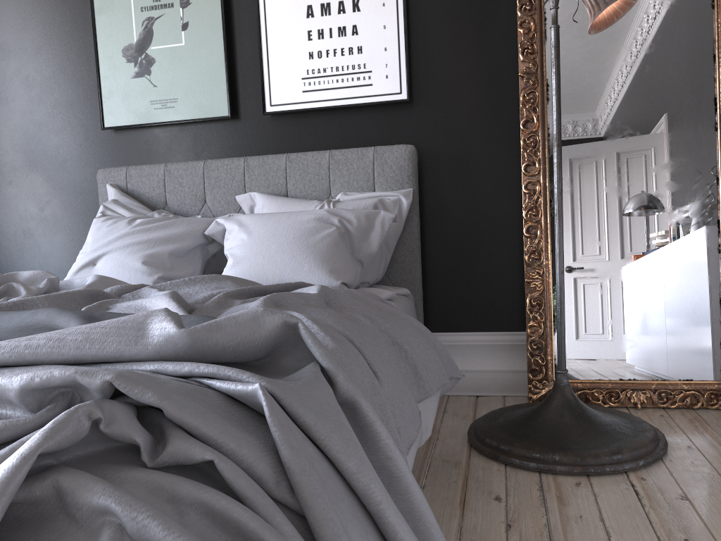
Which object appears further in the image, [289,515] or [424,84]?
[424,84]

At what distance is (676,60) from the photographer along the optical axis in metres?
2.85

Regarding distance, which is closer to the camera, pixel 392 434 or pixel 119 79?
pixel 392 434

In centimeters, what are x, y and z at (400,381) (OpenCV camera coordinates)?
(12, 28, 179)

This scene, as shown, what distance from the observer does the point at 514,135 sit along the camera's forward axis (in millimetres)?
3105

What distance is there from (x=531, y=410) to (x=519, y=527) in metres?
0.79

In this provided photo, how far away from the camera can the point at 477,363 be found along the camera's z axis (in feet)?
10.6

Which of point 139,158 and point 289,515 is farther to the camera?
point 139,158

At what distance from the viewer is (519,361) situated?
319 cm

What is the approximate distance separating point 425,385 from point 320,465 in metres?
1.14

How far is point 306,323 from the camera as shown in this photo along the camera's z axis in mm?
1677

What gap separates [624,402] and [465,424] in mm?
779

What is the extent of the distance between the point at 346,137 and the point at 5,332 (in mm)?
2211

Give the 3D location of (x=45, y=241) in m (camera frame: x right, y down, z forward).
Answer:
(-1.89, -0.25, 3.75)

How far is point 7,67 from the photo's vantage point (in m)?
3.68

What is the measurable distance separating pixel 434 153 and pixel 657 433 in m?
1.66

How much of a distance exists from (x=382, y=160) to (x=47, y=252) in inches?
84.2

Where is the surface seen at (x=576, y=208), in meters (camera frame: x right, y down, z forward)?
(1.02, -0.35, 2.95)

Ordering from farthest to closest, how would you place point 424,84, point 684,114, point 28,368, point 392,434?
point 424,84
point 684,114
point 392,434
point 28,368

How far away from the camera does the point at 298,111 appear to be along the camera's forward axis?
10.7 ft

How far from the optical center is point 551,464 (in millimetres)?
2217

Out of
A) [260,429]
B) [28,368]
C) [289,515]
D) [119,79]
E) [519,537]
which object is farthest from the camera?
[119,79]

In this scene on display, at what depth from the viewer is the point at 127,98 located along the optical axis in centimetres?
348
